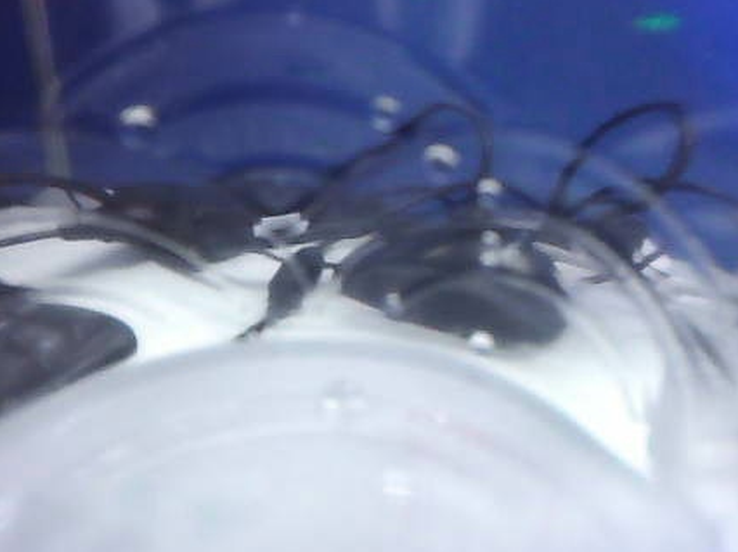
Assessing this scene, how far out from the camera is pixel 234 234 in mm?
399

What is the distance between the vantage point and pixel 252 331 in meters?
0.318

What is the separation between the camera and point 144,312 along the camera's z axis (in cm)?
33.9

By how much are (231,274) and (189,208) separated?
0.136 feet

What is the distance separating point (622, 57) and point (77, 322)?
14.96 inches

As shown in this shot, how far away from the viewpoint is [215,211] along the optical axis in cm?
39.2

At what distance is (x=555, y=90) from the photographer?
20.65 inches

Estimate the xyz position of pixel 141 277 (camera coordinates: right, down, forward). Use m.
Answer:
(-0.106, 0.001, 0.370)

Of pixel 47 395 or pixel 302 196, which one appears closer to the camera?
pixel 47 395

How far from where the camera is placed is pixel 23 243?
1.221 ft

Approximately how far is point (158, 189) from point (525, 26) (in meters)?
0.271

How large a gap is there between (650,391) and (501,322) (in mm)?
65

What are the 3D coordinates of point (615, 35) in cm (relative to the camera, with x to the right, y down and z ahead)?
(15.8, -15.4, 50.5)

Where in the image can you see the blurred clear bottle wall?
[350, 540]

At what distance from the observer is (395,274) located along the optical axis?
0.341 m

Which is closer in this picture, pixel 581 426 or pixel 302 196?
pixel 581 426

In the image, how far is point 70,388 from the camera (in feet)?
0.894
